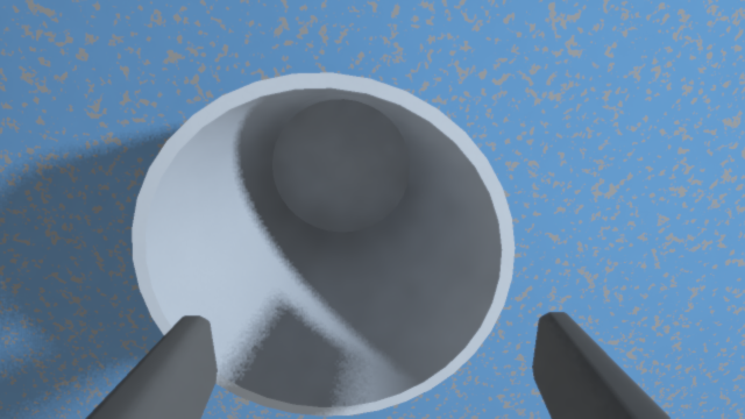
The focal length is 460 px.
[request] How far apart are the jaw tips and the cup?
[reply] 0.099 meters.
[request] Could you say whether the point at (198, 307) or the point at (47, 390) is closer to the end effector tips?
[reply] The point at (198, 307).
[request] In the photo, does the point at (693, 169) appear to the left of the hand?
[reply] No.
